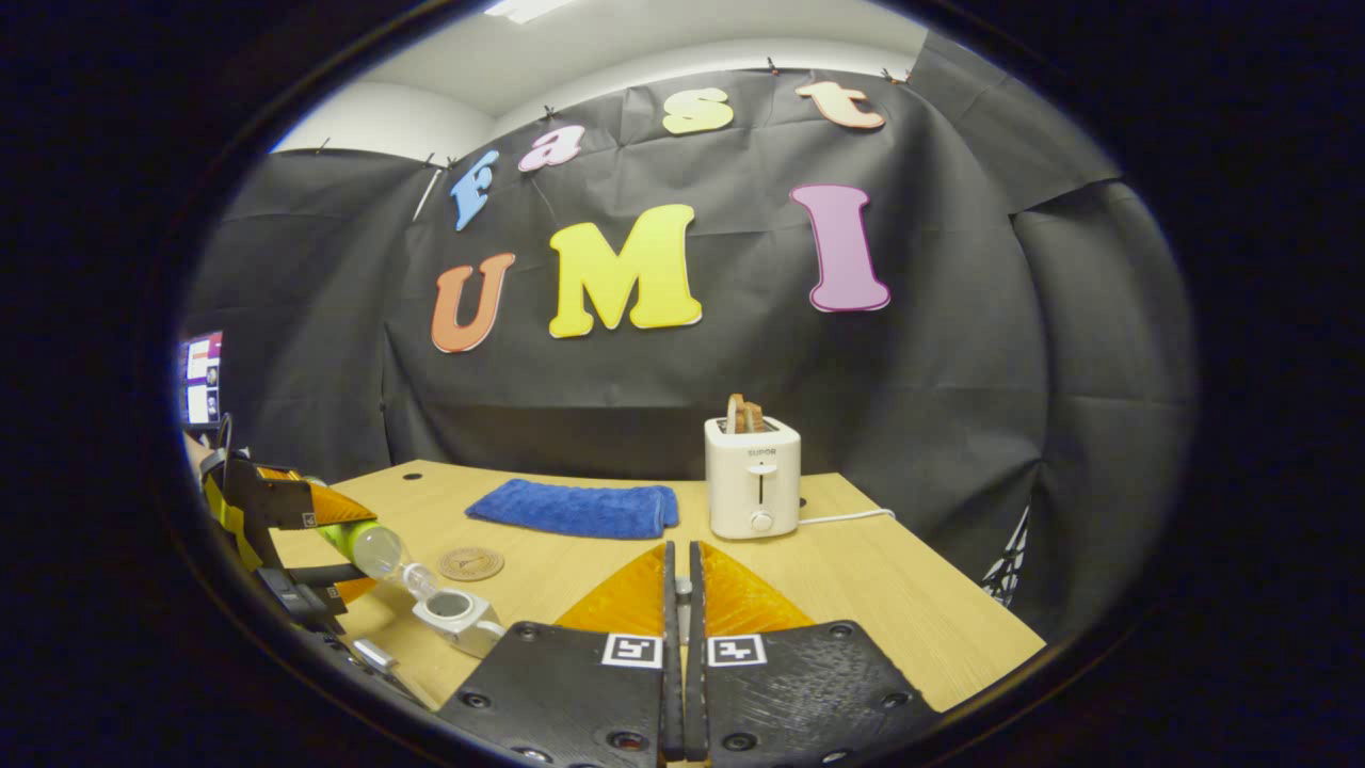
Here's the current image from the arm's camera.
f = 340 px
[request] Okay, the white toaster versus the blue cloth: which one's closer to the camera?
[reply] the white toaster
[request] how wide the white toaster is?
[reply] 4.7 inches
[request] Give the 3D distance separating the blue cloth located at (604, 513) and the white toaster located at (755, 457).
[reply] 10.5 inches
